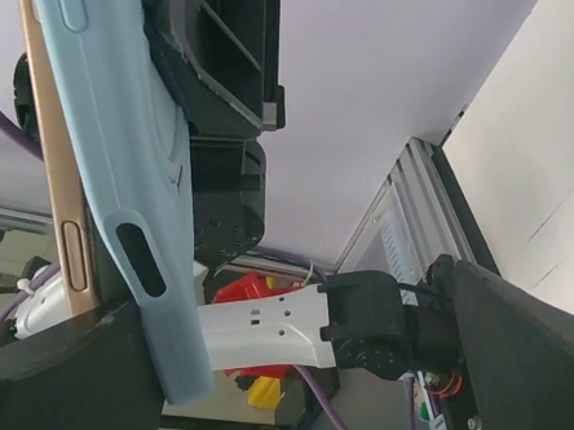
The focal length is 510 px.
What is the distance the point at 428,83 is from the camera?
65.1cm

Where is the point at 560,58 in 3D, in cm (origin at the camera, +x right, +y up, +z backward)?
(25.4, 14.6, -44.9)

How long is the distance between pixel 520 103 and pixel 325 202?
1.173 ft

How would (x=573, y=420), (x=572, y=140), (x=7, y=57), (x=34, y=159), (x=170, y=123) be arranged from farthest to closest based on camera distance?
1. (x=34, y=159)
2. (x=7, y=57)
3. (x=572, y=140)
4. (x=170, y=123)
5. (x=573, y=420)

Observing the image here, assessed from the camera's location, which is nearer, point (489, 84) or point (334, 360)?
point (334, 360)

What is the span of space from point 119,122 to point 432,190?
56.0 centimetres

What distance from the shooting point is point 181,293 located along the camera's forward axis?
0.119m

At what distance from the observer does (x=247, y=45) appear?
6.92 inches

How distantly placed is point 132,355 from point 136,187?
38 millimetres

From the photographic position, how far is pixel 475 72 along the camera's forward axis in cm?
64.1

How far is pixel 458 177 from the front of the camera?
569 mm

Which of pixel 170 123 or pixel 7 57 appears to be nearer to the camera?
pixel 170 123

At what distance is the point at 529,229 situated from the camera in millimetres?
438

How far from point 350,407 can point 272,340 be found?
31.3cm

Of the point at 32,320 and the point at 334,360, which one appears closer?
the point at 32,320

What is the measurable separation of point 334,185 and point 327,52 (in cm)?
21.5

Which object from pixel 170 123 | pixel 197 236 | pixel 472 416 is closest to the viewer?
pixel 170 123

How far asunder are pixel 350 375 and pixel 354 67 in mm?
420

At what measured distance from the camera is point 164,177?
10.7 cm

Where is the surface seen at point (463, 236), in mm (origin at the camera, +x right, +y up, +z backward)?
(191, -24, -533)

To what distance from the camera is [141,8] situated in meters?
0.098

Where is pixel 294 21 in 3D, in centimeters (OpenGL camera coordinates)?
(0.9, 22.8, -59.2)

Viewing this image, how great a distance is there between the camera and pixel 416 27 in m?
0.600
